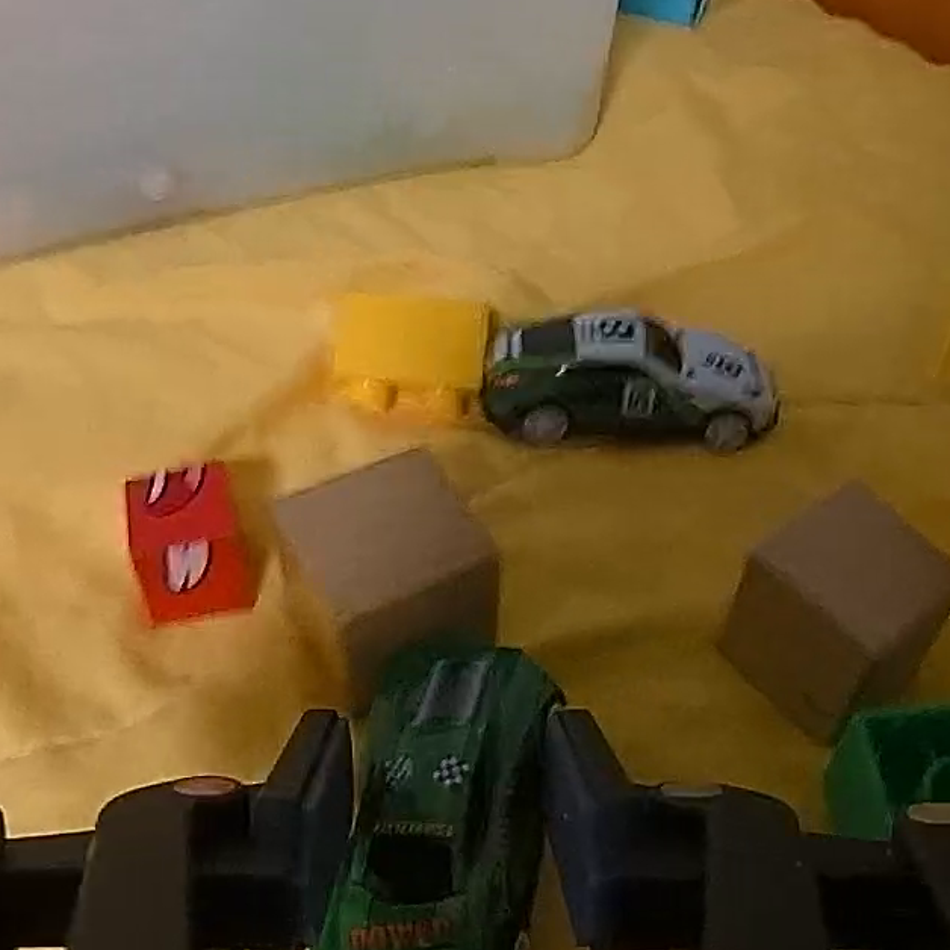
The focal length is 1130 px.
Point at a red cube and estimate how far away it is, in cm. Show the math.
Position in the image: (191, 558)
Opposite edges: (178, 468), (207, 618)
Apparent size = √((207 − 178)² + (618 − 468)²) = 153 px
Real size ≈ 2.8 cm
Distance = focal length × real size ÷ apparent size = 1130 × 2.8 ÷ 153 = 20.7 cm
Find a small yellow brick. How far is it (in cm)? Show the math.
Position in the image: (407, 347)
Opposite edges: (327, 343), (484, 366)
Apparent size = √((484 − 327)² + (366 − 343)²) = 159 px
Real size ≈ 3.4 cm
Distance = focal length × real size ÷ apparent size = 1130 × 3.4 ÷ 159 = 24.2 cm
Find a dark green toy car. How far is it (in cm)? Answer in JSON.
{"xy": [440, 847], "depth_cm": 13.7}
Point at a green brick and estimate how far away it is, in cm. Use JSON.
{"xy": [946, 769], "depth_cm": 15.1}
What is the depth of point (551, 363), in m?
0.233
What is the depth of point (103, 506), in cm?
22.0
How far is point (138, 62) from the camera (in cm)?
25.6
